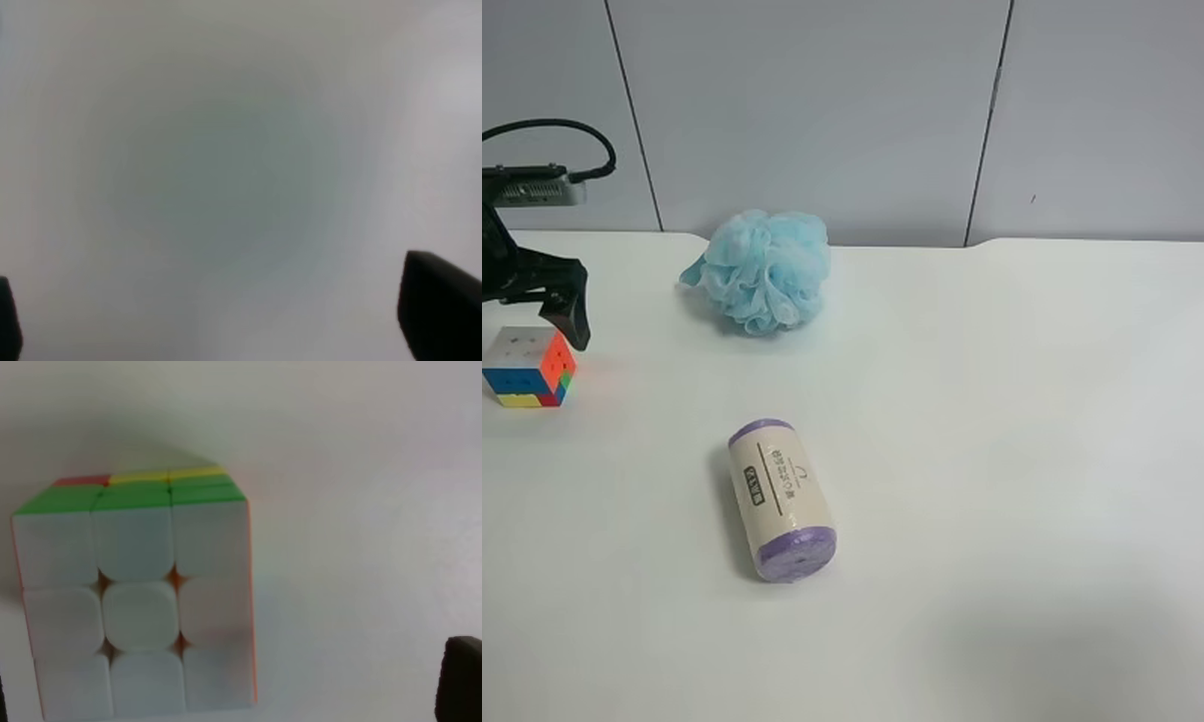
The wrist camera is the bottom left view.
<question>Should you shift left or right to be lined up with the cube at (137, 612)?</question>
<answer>Left.</answer>
